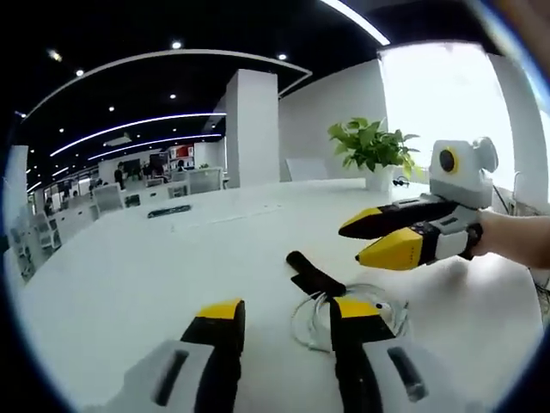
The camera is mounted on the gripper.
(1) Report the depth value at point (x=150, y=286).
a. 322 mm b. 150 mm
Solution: b. 150 mm
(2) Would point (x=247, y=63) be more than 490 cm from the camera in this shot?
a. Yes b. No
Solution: b. No
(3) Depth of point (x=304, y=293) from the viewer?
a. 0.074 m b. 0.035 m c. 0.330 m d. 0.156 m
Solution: d. 0.156 m
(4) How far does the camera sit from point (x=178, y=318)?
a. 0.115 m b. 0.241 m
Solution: a. 0.115 m
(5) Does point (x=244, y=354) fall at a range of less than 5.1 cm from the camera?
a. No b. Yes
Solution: a. No
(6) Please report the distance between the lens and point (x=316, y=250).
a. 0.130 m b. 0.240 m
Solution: b. 0.240 m
